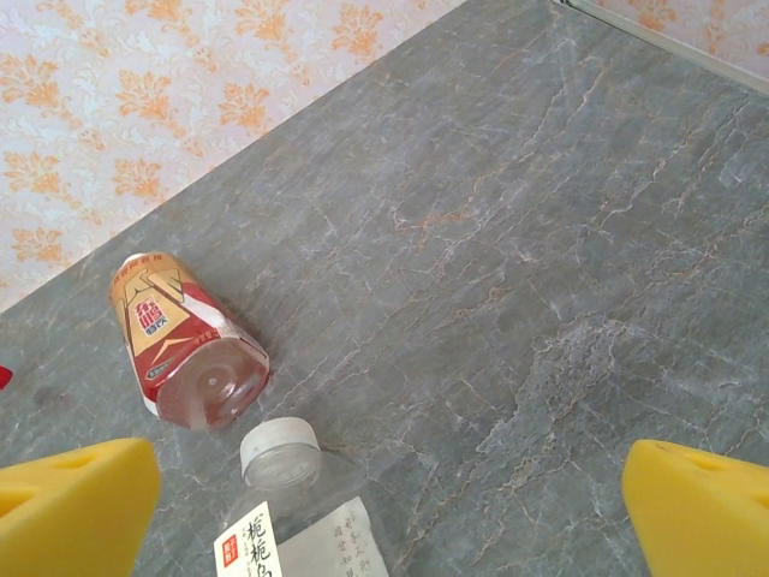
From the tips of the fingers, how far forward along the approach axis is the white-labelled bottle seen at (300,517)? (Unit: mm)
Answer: 102 millimetres.
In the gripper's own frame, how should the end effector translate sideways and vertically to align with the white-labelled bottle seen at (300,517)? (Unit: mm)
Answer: Left 48 millimetres; down 149 millimetres.
